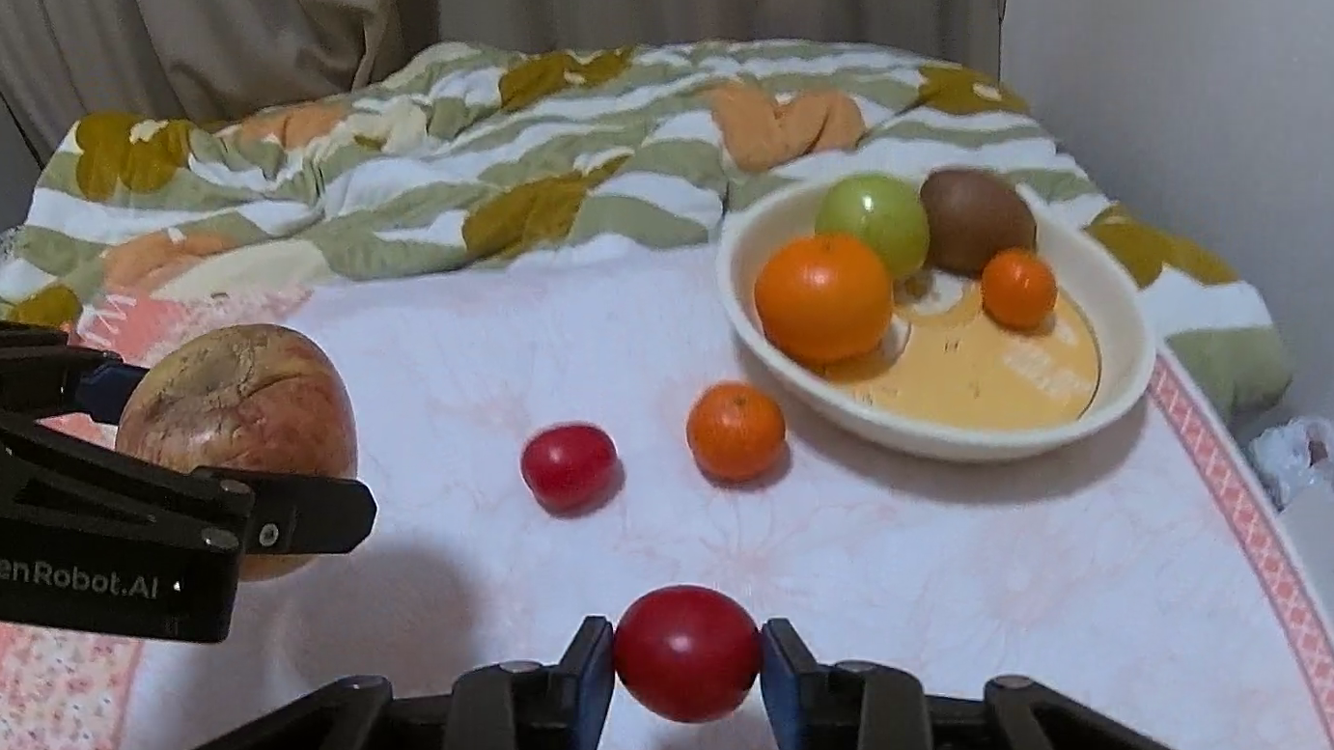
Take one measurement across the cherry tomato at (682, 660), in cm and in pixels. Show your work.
Actual size ≈ 2.7 cm
Endpoints: (656, 713), (716, 592)
Size in pixels = √((716 − 656)² + (713 − 592)²) = 135 px
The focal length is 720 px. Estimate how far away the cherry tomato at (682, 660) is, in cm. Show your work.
Depth = focal length × actual size ÷ size in pixels = 720 × 2.7 ÷ 135 = 14.4 cm
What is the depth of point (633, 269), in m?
0.367
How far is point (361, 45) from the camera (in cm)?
110.2
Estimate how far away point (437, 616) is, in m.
0.238
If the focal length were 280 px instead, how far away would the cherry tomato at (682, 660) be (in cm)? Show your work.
Depth = focal length × actual size ÷ size in pixels = 280 × 2.7 ÷ 135 = 5.6 cm
